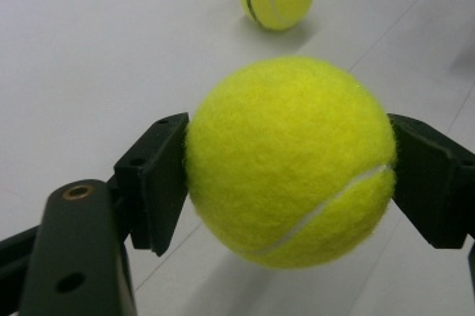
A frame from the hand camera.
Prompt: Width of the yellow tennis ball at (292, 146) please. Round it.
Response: around 7 cm

